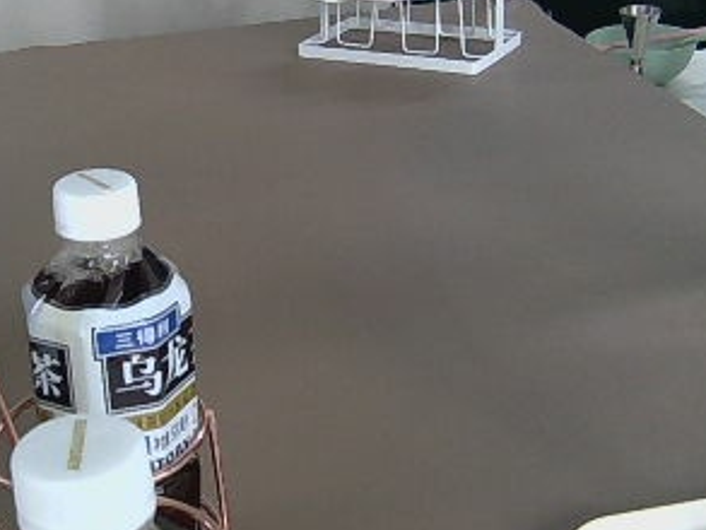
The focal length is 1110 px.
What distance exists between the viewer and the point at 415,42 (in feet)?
4.391

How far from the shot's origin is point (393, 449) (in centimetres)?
62.4

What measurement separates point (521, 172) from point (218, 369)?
0.385m

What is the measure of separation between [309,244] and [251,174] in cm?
15.9

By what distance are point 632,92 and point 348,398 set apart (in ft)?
2.008

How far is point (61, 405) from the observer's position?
0.404m

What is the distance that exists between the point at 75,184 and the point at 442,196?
1.881ft

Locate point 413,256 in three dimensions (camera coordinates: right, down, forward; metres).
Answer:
(0.044, -0.006, 0.841)

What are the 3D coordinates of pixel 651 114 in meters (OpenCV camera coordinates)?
(0.278, -0.142, 1.093)

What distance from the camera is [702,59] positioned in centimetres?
151.1

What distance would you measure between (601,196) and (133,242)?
0.596 meters

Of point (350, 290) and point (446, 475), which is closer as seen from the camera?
point (446, 475)

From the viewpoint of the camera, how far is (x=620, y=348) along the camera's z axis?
714 mm

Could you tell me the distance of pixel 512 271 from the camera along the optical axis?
81.2cm

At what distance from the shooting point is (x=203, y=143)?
3.521 ft

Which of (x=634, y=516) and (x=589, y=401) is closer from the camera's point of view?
(x=634, y=516)

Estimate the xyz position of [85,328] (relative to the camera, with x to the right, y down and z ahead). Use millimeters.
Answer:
(-94, 23, 385)

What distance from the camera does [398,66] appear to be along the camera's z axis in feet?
4.173

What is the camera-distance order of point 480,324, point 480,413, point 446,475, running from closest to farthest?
point 446,475
point 480,413
point 480,324

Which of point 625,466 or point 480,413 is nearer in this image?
point 625,466

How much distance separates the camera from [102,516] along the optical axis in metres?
0.251

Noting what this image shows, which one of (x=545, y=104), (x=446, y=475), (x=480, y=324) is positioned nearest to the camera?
(x=446, y=475)

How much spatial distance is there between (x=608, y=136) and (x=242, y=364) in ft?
1.598
